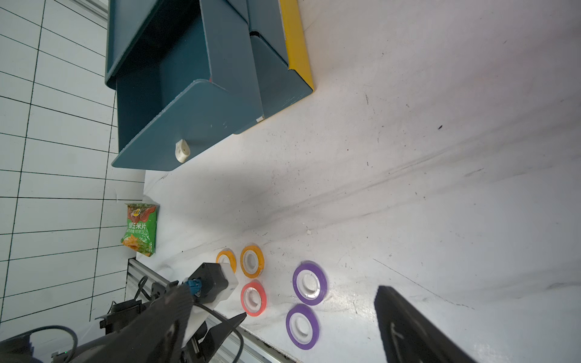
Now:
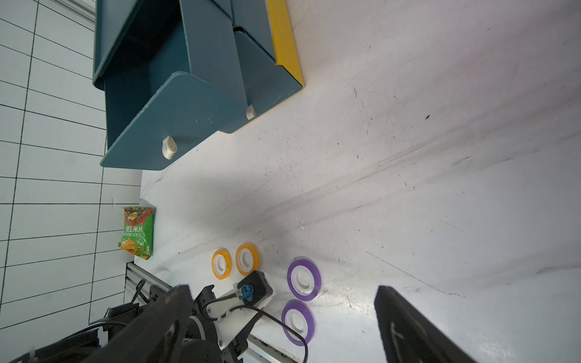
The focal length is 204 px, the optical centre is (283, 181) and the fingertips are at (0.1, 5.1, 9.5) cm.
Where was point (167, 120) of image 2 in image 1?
[183, 125]
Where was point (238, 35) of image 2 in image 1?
[254, 39]
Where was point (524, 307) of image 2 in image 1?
[533, 321]
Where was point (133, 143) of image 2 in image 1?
[147, 146]
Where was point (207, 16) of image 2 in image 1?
[227, 22]
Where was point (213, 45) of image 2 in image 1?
[231, 51]
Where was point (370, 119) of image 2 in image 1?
[381, 127]
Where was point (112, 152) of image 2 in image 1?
[124, 153]
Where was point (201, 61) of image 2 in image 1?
[221, 68]
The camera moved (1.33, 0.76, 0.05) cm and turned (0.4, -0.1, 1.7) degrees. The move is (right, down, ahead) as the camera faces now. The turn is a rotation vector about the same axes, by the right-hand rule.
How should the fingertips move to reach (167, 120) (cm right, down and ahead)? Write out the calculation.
Same point in image 1: (183, 125)
Lens distortion: small
Corrected for the turn = (183, 125) rotated by (-0.4, 0.1, -1.7) degrees = (182, 130)
Shift in x = 182 − 167 = 15 px
Pixels from centre = 182 − 283 = -101 px
Depth = (focal length × move right − pixels from centre × move ahead) / shift = (204 × 1.33 − (-101) × 0.05) / 15 = (271.32 − (-5.05)) / 15 = 276.37 / 15 = 18.4 cm
Right of the camera ≈ -10.5 cm
Down from the camera ≈ -5.1 cm
From the fingertips = (right, down, depth) − fingertips = (-10.5, -5.1, 18.4) − (0.1, 5.1, 9.5) = (-10.6, -10.2, 8.9) cm
Between the fingers? no
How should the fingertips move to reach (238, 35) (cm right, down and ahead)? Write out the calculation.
Same point in image 1: (254, 39)
Lens distortion: small
Corrected for the turn = (254, 39) rotated by (-0.4, 0.1, -1.7) degrees = (250, 42)
Shift in x = 250 − 238 = 12 px
Pixels from centre = 250 − 283 = -33 px
Depth = (focal length × move right − pixels from centre × move ahead) / shift = (204 × 1.33 − (-33) × 0.05) / 12 = (271.32 − (-1.65)) / 12 = 272.97 / 12 = 22.7 cm
Right of the camera ≈ -5.1 cm
Down from the camera ≈ -15.2 cm
From the fingertips = (right, down, depth) − fingertips = (-5.1, -15.2, 22.7) − (0.1, 5.1, 9.5) = (-5.2, -20.3, 13.2) cm
Between the fingers? no
